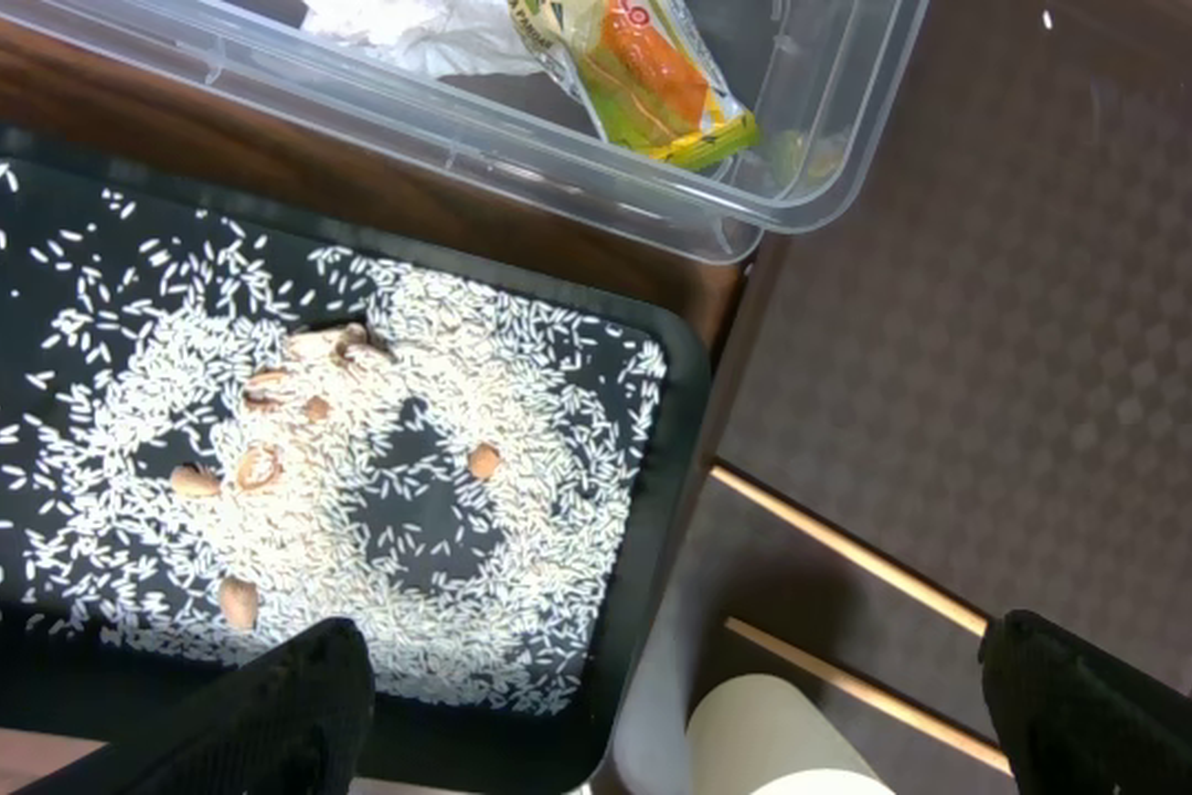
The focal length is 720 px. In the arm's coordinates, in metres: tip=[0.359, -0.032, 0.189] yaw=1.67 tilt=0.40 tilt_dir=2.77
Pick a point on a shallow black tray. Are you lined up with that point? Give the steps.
Shallow black tray: at (80, 687)
Spot straight below the gripper: (575, 432)
Offset right in the picture ~ -0.179 m
Offset up in the picture ~ -0.090 m
Picture right, in the arm's axes = (cos(yaw), sin(yaw)) = (cos(1.67), sin(1.67)) = (-0.099, 0.995)
Picture up, in the arm's axes = (-sin(yaw), cos(yaw)) = (-0.995, -0.099)
Move = offset right * picture right + offset up * picture up = -0.179 * (-0.099, 0.995) + (-0.090) * (-0.995, -0.099) = (0.107, -0.169) m
Target = tip + move = (0.359, -0.032) + (0.107, -0.169) = (0.466, -0.201) m
Distance to move = sqrt(0.107**2 + (-0.169)**2) = 0.200 m
Lined up (within 0.02 m)? 0.200 >= 0.02, so no
